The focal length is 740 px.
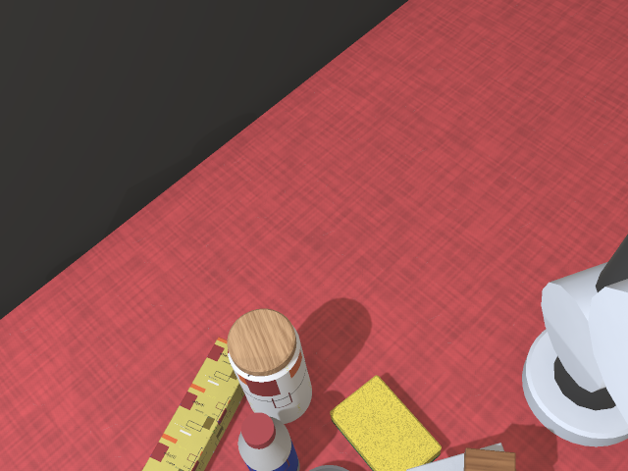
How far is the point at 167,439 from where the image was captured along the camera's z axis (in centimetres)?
77.4

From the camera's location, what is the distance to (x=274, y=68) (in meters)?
1.005

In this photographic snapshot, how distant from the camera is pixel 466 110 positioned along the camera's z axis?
1020 mm

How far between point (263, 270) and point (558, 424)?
37.9cm

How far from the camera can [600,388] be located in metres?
0.625

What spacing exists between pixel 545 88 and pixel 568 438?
492 millimetres

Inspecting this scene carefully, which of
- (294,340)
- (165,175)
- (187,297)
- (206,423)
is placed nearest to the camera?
(294,340)

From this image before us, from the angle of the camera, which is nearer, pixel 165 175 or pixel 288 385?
pixel 288 385

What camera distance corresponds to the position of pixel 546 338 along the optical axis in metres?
0.796

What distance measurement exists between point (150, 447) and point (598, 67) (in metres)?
0.774

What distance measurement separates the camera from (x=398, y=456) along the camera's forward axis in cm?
75.3

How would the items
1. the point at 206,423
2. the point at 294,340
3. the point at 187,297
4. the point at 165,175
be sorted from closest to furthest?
the point at 294,340 < the point at 206,423 < the point at 187,297 < the point at 165,175

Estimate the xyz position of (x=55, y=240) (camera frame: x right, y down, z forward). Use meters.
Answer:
(-0.311, 0.007, 0.896)

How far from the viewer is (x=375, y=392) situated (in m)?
0.791

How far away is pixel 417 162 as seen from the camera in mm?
980

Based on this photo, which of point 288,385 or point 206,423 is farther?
point 206,423

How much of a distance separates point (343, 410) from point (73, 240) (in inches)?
15.65

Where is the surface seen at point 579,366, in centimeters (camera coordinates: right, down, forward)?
(23.3, 11.5, 65.3)

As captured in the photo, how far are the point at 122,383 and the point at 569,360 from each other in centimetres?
48.6

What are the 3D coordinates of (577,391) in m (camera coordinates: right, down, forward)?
(0.259, 0.153, 0.733)

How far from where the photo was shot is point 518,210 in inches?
36.46

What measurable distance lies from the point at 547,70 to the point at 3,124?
715 millimetres
